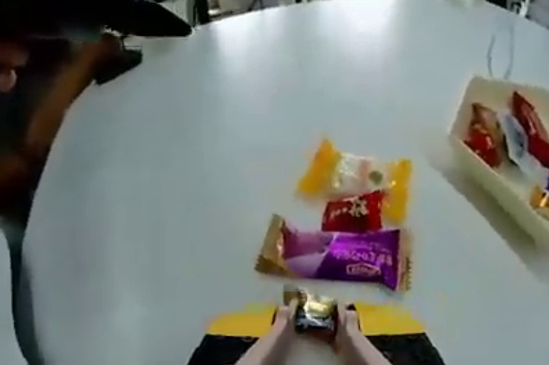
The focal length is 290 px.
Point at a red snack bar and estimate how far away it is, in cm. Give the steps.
Pixel: (349, 214)
Endpoints: (323, 216), (381, 210)
Span in the image = sqrt((381 - 323)^2 + (216 - 210)^2) = 58 px
True span ≈ 3.8 cm
Depth = focal length * true span / span in the image = 290 * 3.8 / 58 = 19.0 cm
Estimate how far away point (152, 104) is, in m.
0.269
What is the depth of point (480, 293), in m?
0.161
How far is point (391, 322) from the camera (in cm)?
8.7
